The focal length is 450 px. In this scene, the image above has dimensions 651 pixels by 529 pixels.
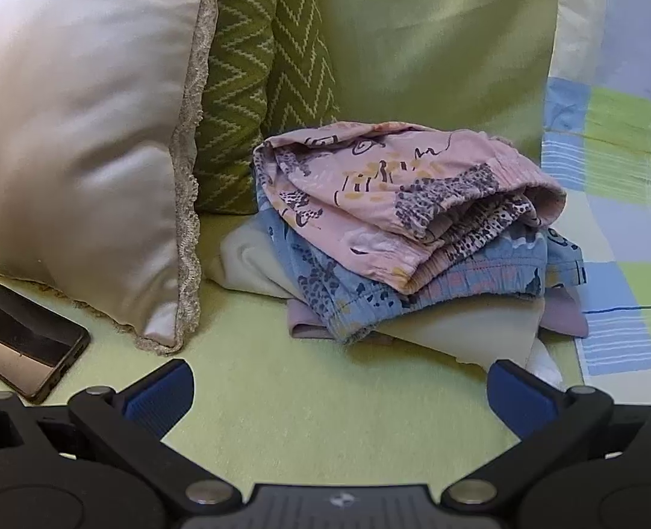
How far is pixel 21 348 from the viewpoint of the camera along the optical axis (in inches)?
12.30

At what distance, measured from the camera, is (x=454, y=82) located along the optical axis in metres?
0.64

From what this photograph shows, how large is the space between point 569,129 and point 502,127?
11.9 centimetres

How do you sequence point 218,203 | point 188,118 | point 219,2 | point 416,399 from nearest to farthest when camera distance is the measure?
point 416,399
point 188,118
point 219,2
point 218,203

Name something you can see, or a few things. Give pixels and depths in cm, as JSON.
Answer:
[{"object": "cream pillow", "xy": [72, 106], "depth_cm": 28.4}, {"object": "dark phone", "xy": [20, 342], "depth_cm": 31.8}, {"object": "green zigzag cushion", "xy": [265, 69], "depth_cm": 44.9}]

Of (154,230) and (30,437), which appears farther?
(154,230)

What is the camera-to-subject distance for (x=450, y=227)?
28.8 centimetres

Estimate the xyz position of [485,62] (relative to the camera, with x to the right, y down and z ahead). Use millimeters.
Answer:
(242, -308, 603)

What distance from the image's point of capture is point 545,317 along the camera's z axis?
0.32m

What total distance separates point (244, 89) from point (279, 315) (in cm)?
23.3

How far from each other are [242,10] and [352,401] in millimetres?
384

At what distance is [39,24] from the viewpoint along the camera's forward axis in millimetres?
277

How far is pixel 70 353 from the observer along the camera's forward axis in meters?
0.31

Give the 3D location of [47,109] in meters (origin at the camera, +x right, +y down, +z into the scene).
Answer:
(-0.217, -0.118, 0.284)

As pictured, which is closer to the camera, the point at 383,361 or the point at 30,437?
the point at 30,437

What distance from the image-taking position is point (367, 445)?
0.26 metres

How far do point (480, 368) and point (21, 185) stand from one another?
383 millimetres

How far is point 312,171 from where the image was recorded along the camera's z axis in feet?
1.19
